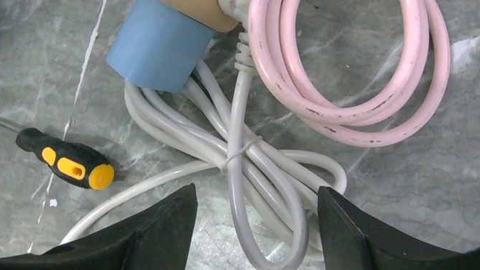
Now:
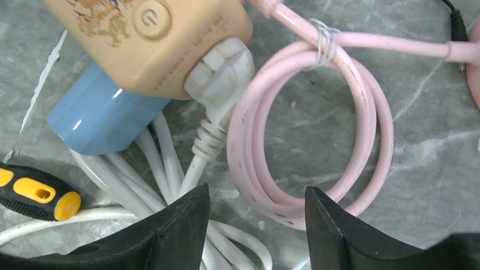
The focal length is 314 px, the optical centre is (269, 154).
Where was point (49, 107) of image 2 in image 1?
[93, 78]
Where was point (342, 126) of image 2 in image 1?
[353, 46]
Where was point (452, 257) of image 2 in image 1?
on the gripper
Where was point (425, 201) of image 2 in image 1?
[463, 113]
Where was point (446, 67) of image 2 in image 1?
out of view
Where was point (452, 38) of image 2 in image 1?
out of view
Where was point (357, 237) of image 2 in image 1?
on the gripper
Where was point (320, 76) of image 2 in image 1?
out of view
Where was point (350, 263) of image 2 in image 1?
on the gripper
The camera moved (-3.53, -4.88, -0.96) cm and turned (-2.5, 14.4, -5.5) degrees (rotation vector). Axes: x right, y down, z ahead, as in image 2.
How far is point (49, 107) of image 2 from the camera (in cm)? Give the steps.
In image 1: (93, 78)
Lens distortion: small
Corrected for the turn = (93, 78) rotated by (2.5, -14.4, 5.5) degrees = (-23, 22)
Shift in y = 22 - 107 = -85 px
Pixels from centre = 22 - 154 = -132 px
Depth = (focal length * move down - pixels from centre * move ahead) / shift = (314 * (-4.88) - (-132) * (-0.96)) / (-85) = (-1532.32 - 126.72) / (-85) = -1659.04 / (-85) = 19.5 cm
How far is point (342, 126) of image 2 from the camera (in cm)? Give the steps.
In image 1: (353, 46)
Lens distortion: small
Corrected for the turn = (353, 46) rotated by (2.5, -14.4, 5.5) degrees = (283, 40)
Shift in y = 40 - 126 = -86 px
Pixels from centre = 40 - 154 = -114 px
Depth = (focal length * move down - pixels from centre * move ahead) / shift = (314 * (-4.88) - (-114) * (-0.96)) / (-86) = (-1532.32 - 109.44) / (-86) = -1641.76 / (-86) = 19.1 cm
